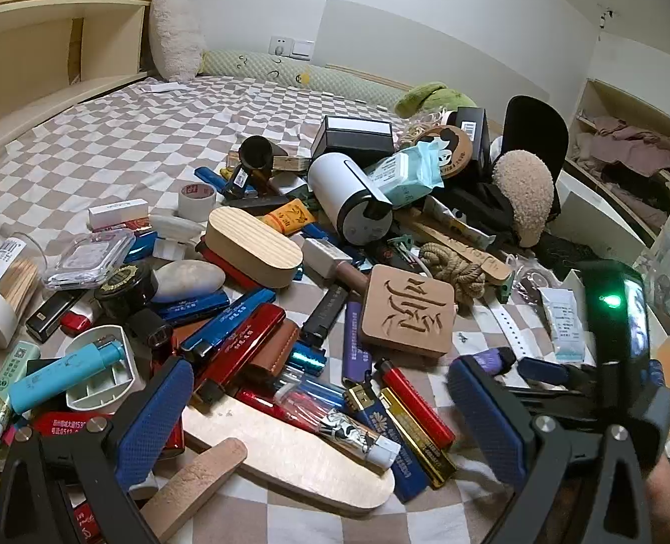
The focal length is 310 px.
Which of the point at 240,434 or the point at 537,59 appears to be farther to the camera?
the point at 537,59

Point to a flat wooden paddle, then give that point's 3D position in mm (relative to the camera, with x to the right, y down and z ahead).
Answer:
[286, 452], at (-25, 97, 143)

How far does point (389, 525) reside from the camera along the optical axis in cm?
12.7

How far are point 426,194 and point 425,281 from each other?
136mm

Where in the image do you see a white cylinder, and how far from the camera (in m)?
[350,198], 0.296 m

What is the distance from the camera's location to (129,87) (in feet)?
1.98

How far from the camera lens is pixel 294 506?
128 millimetres

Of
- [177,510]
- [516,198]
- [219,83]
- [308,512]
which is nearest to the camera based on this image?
[177,510]

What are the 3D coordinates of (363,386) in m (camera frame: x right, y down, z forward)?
(0.019, 0.073, 0.186)

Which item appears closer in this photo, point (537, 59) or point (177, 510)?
point (177, 510)

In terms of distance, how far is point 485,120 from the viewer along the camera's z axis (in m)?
0.38

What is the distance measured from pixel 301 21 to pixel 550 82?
48.55 inches

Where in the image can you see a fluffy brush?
(522, 193)

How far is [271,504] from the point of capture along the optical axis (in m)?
0.13

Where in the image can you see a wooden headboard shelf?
(22, 59)

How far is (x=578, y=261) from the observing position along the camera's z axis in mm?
438

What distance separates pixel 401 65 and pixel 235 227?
1191mm

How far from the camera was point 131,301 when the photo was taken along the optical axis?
0.17 metres

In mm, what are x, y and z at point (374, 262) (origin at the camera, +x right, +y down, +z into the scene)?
(41, -10, 309)

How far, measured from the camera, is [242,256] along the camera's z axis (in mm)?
238

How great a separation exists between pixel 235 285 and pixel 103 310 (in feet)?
0.38
